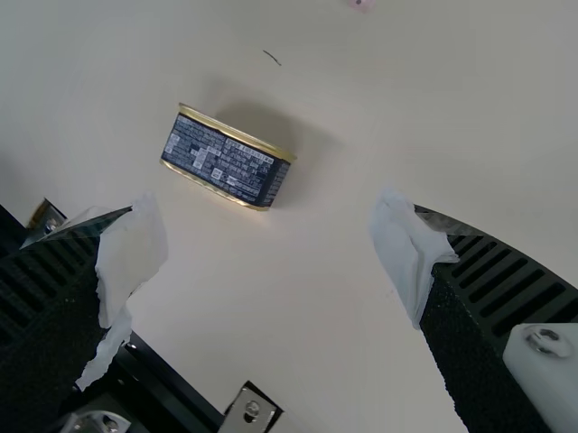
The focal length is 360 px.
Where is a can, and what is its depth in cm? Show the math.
Position in the image: (226, 161)
Edge pixels: (210, 189), (237, 130)
Size in the image = √((237 − 210)² + (189 − 130)²) = 65 px
Actual size ≈ 4.8 cm
Distance from the camera = focal length × actual size / size in the image = 360 × 4.8 / 65 = 26.6 cm
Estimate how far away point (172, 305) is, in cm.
33.1
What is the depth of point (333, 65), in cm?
30.2
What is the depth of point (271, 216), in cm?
30.9
